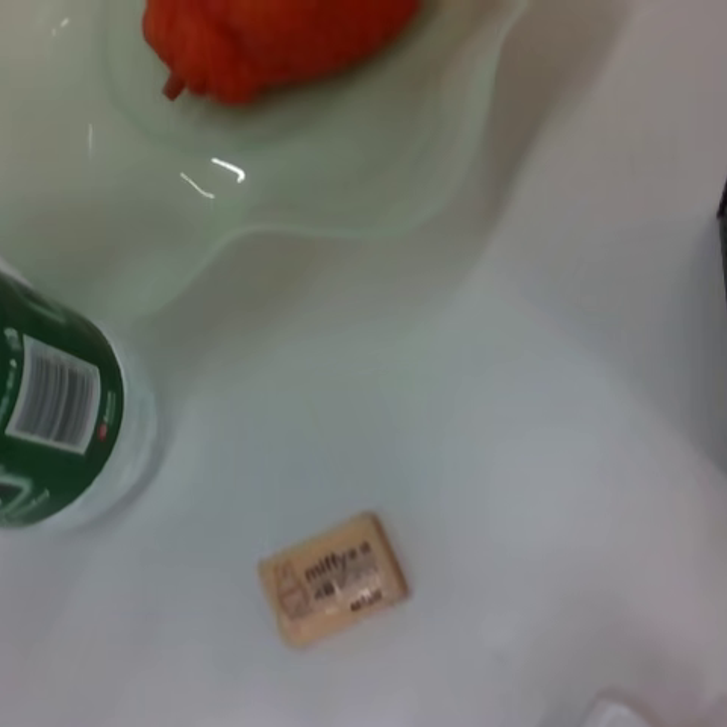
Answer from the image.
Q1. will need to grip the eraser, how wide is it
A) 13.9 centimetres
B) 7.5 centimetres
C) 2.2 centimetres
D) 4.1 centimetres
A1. C)

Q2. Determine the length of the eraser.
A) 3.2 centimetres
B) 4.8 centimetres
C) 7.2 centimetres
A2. A)

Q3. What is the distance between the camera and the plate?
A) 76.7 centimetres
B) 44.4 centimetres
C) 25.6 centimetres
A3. C)

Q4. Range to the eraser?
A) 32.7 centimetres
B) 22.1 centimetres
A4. B)

